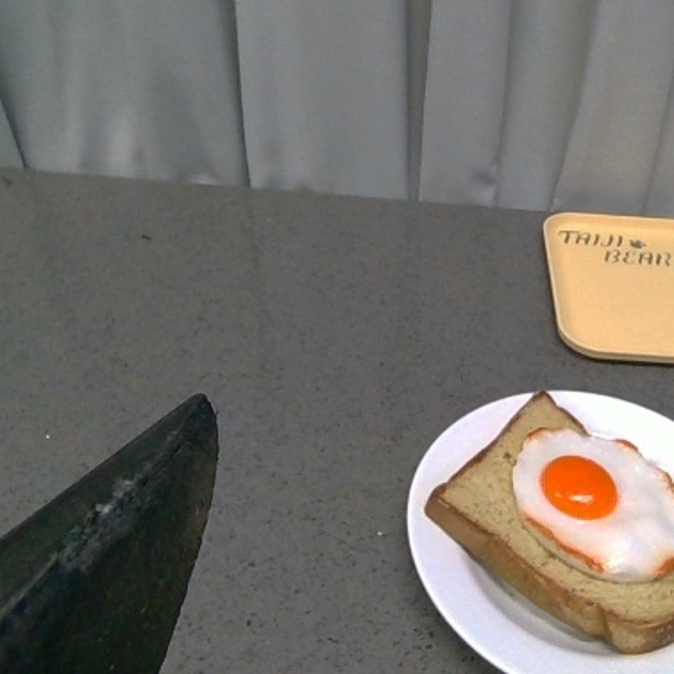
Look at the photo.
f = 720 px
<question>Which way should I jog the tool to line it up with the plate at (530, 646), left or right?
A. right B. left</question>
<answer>A</answer>
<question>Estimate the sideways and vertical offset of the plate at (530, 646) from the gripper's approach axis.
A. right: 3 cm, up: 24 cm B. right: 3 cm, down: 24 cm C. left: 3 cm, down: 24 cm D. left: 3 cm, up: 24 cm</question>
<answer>B</answer>
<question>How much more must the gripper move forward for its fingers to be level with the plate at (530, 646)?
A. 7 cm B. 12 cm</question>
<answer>B</answer>
